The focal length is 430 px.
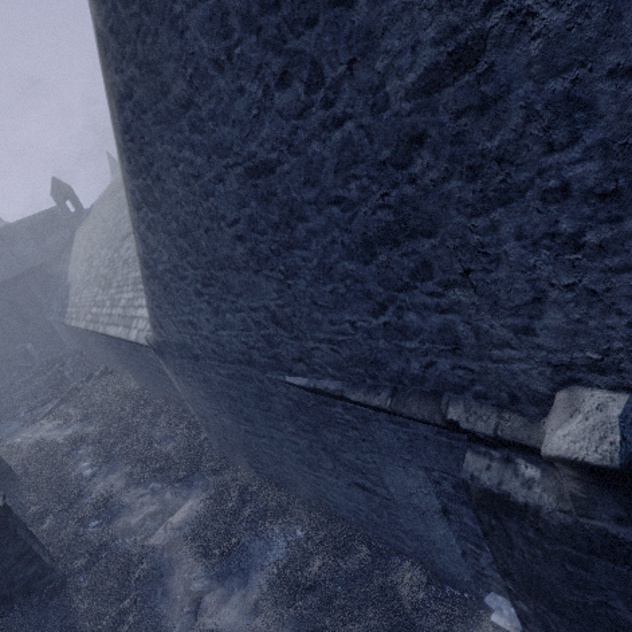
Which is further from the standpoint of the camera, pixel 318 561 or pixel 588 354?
pixel 318 561

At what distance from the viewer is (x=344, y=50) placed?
2.35 metres

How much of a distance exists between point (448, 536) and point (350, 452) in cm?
129

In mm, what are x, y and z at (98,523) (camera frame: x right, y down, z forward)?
(-4776, 4553, 9456)

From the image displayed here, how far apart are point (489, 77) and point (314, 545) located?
5953 mm

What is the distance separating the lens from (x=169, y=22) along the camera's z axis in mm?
3244

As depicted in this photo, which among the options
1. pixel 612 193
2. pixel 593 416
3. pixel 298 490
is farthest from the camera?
pixel 298 490

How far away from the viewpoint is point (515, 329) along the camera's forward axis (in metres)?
2.49

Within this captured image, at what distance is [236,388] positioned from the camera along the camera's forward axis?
6.48m

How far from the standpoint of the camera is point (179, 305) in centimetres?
627

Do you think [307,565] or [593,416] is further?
[307,565]

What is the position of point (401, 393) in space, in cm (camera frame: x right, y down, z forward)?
(73, 66, 368)

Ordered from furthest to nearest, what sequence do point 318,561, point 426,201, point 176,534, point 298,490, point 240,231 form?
point 176,534 > point 298,490 > point 318,561 > point 240,231 > point 426,201

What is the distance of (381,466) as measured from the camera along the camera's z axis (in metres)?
4.68

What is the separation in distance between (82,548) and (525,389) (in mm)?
9094

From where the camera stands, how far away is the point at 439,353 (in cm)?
314

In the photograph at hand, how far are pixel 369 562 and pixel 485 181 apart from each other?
5249 millimetres

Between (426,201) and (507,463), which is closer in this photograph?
(426,201)

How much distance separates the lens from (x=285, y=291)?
4128mm

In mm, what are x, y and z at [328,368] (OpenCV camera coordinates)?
(118, 527, 4364)

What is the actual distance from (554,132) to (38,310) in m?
45.3

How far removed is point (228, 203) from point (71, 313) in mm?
22827

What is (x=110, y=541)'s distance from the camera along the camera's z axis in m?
8.68
